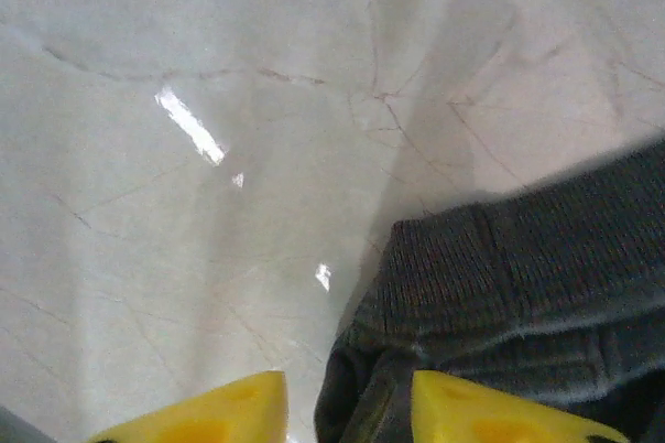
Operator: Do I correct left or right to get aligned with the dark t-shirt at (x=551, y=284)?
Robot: right
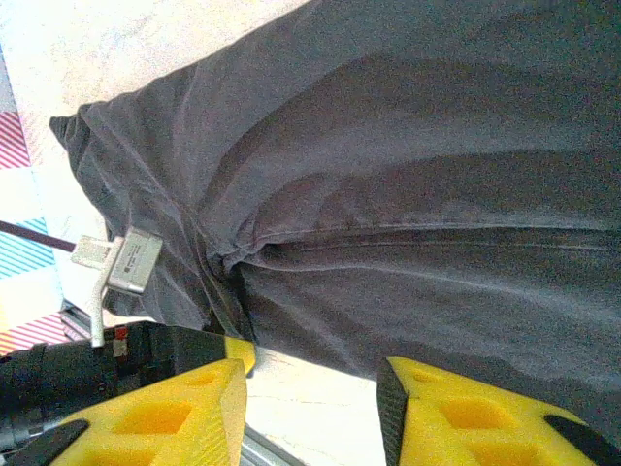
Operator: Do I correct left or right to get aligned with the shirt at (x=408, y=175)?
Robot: right
